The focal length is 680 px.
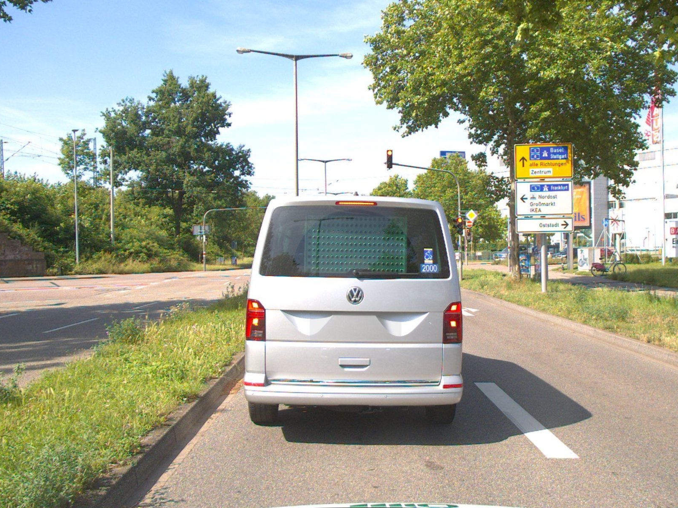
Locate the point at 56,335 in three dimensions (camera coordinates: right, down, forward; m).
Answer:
(-5.72, 1.57, 14.13)

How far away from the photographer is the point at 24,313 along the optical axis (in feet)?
69.0

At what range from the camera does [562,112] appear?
28.2m

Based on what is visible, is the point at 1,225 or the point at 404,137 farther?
the point at 1,225

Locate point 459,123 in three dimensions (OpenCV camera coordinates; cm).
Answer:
(536, -554, 3016)

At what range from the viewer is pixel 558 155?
75.7 ft

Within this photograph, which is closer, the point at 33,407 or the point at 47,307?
the point at 33,407

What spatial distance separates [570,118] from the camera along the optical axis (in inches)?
992

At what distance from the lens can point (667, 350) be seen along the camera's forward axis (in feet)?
32.8

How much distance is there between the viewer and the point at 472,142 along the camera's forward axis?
27.7 m

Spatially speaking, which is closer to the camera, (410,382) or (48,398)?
(410,382)

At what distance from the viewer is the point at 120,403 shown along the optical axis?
19.6ft

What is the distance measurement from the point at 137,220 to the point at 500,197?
5282cm

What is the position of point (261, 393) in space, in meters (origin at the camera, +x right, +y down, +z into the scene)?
(-0.60, 1.04, 5.38)

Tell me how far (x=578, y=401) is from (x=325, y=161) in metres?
61.6

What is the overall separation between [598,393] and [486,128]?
2116cm

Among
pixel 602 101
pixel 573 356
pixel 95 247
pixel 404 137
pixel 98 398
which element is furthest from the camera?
pixel 95 247

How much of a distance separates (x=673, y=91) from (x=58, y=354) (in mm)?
22731

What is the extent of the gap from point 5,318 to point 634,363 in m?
16.6

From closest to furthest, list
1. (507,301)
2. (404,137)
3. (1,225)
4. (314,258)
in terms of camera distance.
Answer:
(314,258) → (507,301) → (404,137) → (1,225)

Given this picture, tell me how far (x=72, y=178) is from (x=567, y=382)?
206 ft

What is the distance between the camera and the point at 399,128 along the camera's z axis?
25.7 metres

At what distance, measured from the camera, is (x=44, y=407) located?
5627 millimetres
